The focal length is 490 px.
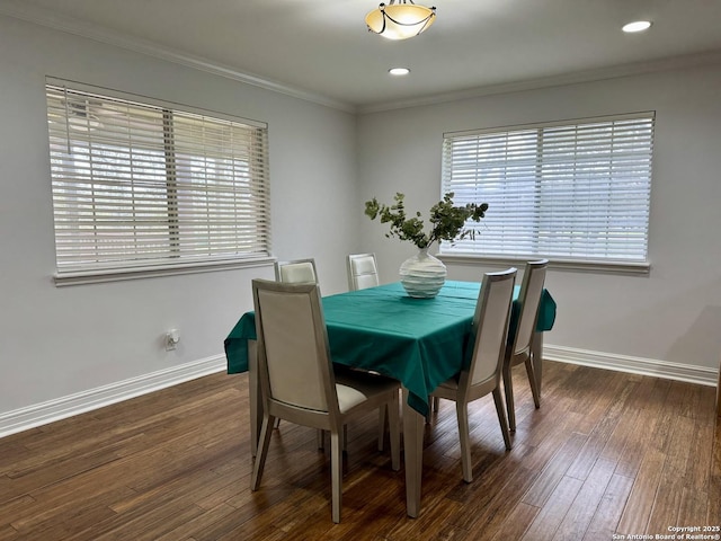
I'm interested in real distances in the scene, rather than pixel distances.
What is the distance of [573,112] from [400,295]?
2.40 metres

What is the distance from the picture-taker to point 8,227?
284 cm

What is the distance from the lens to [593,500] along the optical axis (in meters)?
2.17

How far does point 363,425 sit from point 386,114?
3433 mm

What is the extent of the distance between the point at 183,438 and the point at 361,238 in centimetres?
322

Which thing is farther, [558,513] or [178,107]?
[178,107]

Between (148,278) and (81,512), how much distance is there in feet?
5.81

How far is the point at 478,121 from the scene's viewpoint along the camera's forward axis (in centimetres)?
464

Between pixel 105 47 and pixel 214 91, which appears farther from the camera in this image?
pixel 214 91

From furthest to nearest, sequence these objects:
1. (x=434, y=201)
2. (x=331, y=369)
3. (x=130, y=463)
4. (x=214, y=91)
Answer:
1. (x=434, y=201)
2. (x=214, y=91)
3. (x=130, y=463)
4. (x=331, y=369)

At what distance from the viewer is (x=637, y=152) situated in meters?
3.91

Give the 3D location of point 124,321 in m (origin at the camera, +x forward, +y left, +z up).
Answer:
(3.42, 1.65, -0.36)

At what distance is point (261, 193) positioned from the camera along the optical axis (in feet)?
14.5

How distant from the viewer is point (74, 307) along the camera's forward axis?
3152 millimetres

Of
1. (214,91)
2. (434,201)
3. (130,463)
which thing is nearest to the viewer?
(130,463)

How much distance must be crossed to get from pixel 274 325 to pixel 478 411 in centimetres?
175

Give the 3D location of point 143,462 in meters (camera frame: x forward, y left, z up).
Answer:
(2.53, 1.12, -0.99)

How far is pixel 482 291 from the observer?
2.25m

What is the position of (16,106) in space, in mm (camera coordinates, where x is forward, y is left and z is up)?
(2834, 1997, 951)

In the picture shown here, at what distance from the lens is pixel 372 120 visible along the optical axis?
533 centimetres

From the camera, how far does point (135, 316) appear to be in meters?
3.48

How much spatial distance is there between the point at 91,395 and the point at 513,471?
2682 mm

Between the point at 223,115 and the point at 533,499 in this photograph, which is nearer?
the point at 533,499
